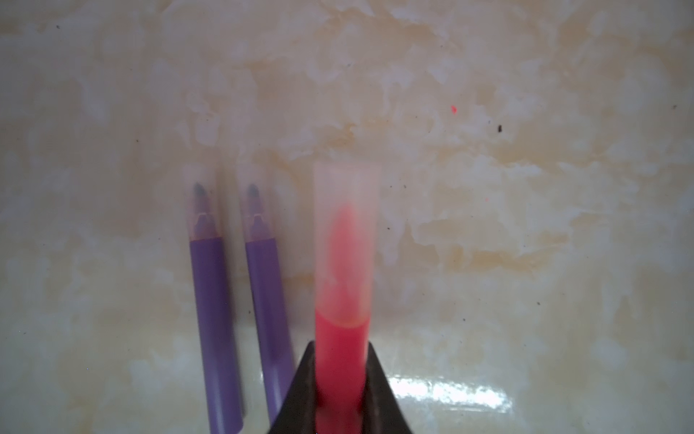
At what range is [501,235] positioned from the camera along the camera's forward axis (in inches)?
4.84

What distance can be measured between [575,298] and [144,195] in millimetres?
230

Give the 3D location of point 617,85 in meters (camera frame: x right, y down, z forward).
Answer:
(0.139, -0.060, 0.120)

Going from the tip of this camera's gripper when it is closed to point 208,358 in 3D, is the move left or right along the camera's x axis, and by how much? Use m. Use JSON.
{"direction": "left", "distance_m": 0.061}

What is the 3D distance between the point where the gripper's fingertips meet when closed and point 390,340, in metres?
0.04

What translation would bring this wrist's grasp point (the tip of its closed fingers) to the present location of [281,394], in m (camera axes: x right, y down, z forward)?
(-0.027, 0.029, 0.023)

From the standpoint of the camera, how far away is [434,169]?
0.12 metres

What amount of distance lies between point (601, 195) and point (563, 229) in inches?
0.94

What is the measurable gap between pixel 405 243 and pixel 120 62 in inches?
7.13

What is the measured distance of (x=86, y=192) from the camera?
0.14 metres

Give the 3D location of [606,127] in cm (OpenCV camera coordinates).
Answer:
(13.3, -4.1, 12.0)

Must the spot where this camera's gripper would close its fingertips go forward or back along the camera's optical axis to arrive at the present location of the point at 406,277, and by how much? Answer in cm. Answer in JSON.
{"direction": "forward", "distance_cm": 3.1}

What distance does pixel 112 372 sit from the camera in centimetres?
13.4

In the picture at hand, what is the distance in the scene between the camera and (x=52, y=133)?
136 millimetres

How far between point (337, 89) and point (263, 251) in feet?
0.28

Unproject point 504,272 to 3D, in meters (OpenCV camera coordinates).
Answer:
(0.084, 0.027, 0.123)

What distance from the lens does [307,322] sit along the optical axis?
0.13 metres

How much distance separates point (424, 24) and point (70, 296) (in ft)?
0.78

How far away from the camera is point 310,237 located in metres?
0.13

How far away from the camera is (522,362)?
0.401 feet

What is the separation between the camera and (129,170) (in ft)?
0.44

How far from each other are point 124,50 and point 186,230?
100 millimetres
